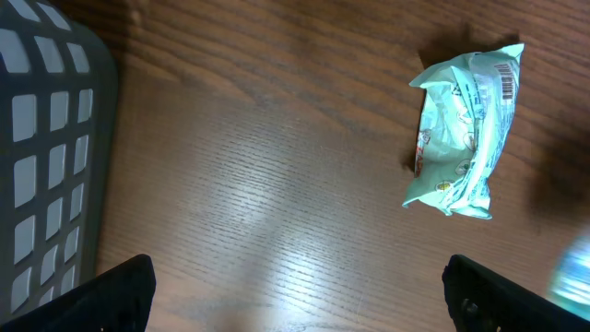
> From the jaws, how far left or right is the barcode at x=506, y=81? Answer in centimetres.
Right by 13.5 centimeters.
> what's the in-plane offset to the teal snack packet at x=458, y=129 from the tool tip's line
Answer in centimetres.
Right by 10.7 centimeters, then up by 0.8 centimeters.
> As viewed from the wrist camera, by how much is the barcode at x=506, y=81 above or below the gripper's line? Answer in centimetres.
Up by 3.8 centimeters.
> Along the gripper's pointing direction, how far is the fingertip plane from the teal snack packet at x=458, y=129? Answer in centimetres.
About 11.6 centimeters.
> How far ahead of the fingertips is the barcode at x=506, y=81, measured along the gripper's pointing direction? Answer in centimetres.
About 12.4 centimeters.
